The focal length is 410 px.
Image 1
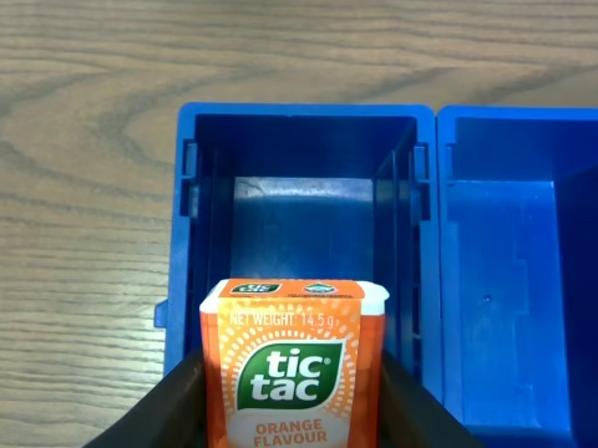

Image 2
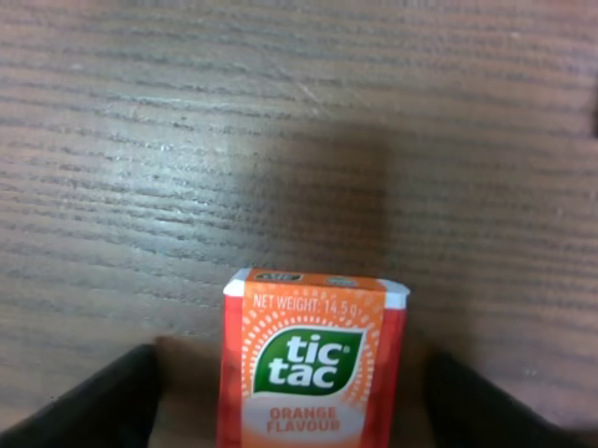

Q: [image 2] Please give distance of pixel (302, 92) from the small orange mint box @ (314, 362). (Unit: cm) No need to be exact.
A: about 6 cm
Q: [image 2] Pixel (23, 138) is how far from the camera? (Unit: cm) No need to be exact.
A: about 9 cm
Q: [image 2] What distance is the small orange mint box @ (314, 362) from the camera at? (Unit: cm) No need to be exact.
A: about 8 cm
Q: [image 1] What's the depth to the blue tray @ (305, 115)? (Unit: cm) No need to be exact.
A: about 15 cm
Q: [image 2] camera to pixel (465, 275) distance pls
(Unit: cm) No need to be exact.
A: about 10 cm
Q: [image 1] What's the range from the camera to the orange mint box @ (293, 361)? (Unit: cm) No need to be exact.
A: about 7 cm
